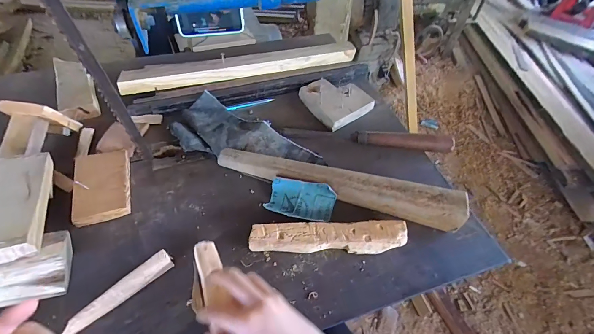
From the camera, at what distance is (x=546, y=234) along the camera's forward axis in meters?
1.31

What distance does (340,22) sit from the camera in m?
1.23

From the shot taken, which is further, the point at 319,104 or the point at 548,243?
the point at 548,243

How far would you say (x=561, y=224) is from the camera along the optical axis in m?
1.33

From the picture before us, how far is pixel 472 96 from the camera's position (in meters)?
1.84

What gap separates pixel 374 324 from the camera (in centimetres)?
104.2

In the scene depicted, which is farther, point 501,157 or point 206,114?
point 501,157

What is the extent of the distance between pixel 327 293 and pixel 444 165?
1391 millimetres

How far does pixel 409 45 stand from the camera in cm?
121.5

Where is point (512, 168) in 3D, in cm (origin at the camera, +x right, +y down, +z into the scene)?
(109.3, 0.7, 151.2)

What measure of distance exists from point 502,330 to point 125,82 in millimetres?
1350

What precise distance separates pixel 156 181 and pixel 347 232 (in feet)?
0.97

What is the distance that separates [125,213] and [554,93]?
2.01 metres

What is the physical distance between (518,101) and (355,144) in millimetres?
1621

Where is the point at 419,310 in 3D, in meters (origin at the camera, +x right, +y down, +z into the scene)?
(0.437, 0.513, 1.068)

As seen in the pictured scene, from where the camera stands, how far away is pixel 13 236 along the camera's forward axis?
31.7 centimetres

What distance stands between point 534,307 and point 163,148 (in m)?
1.38

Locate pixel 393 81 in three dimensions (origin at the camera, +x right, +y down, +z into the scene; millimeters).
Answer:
(569, -502, 1756)

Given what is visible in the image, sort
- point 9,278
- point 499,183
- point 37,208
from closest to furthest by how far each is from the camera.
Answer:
1. point 9,278
2. point 37,208
3. point 499,183

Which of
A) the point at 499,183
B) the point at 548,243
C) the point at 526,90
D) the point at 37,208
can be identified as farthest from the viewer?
the point at 526,90

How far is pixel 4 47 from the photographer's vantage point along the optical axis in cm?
170.5

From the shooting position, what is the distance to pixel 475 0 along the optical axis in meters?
1.82

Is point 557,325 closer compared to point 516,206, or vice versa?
point 557,325
